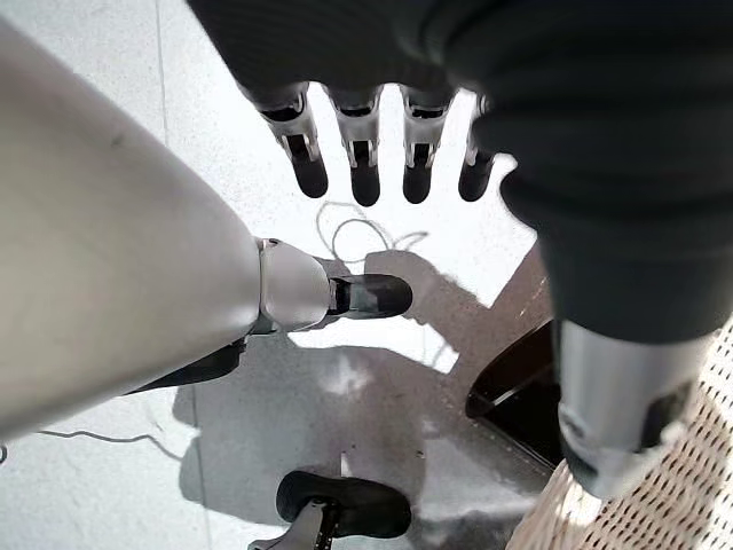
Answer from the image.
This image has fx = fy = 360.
### Point (592, 368) is how far from the camera?
Along the camera's viewing axis, point (592, 368) is 0.074 metres out.

### how far is point (20, 376) from point (518, 490) in real life
A string stretched from point (518, 490) to point (20, 376) would measure 0.615 metres.

### distance camera point (518, 490)
The distance between the lens and point (518, 490) is 0.543 metres.

### Of point (212, 504) and point (599, 480), is the latter farther from the camera? (yes/no)
No.

### Give me the range from the camera to point (254, 399).
From the lens, point (254, 399) is about 0.549 metres away.

### How much distance separates the camera from point (265, 62)?
The range from the camera to point (265, 62) is 0.075 metres.

### How far into the scene is point (20, 376), counting from the camera?
From the look of it, point (20, 376) is 0.083 metres from the camera.

### How far are point (265, 62) and point (254, 399) from each other?
Point (265, 62) and point (254, 399) sit about 0.541 metres from each other.

